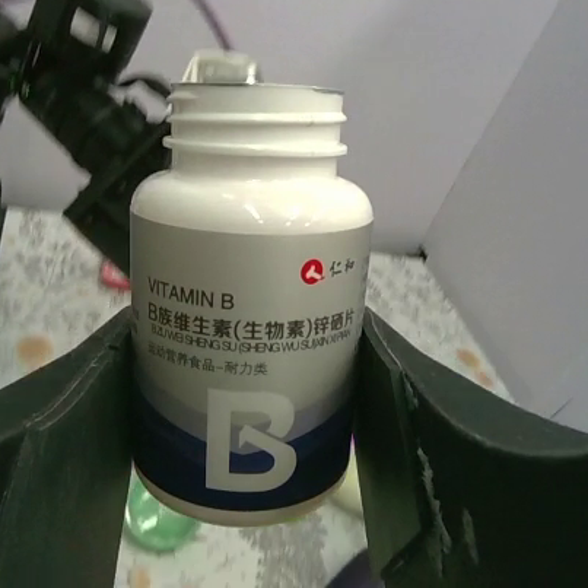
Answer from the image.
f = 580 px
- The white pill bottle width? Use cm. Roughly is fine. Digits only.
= 5
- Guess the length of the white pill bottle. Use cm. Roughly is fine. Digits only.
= 8
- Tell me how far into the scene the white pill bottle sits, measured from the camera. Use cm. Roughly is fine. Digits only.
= 10
